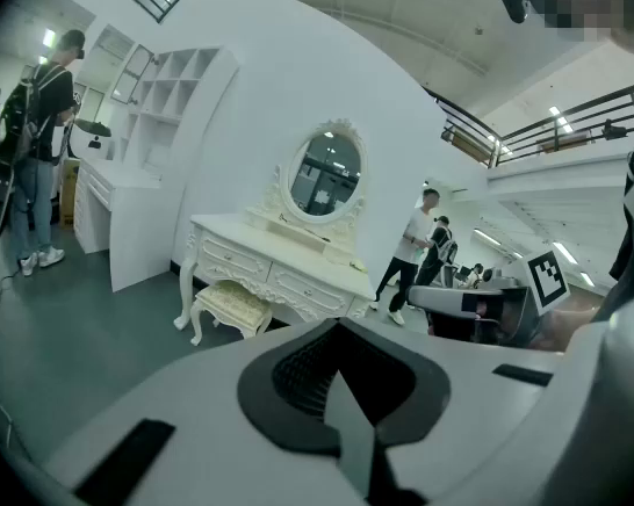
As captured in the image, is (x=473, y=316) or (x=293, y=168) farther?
(x=293, y=168)

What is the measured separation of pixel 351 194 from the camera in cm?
108.6

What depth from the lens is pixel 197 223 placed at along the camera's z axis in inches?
30.79

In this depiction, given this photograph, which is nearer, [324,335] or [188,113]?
[324,335]

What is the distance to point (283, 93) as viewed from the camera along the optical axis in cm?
94.6

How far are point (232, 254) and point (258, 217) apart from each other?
0.33m

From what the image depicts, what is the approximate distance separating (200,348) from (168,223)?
99.1 centimetres

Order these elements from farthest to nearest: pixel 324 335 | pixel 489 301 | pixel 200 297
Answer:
pixel 200 297, pixel 489 301, pixel 324 335

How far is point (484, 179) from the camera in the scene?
2167 millimetres

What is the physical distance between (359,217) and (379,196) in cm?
18.7

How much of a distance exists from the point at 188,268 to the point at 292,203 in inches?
28.20

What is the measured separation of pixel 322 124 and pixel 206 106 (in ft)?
3.01

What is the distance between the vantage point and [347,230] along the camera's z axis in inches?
42.83

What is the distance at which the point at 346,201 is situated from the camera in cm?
106.8

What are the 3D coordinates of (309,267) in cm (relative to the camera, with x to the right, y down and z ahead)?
(-3.5, 6.7, 80.0)

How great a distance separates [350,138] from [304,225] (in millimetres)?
637

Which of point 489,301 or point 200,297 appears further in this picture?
point 200,297

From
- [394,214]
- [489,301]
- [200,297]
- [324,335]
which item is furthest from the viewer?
[394,214]

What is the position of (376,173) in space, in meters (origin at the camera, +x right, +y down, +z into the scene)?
(0.377, -0.505, 1.001)

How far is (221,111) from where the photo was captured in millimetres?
1033

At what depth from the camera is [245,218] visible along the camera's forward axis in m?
1.04

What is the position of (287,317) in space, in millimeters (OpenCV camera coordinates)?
(-239, 517, 1373)

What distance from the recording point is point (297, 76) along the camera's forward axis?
898 mm
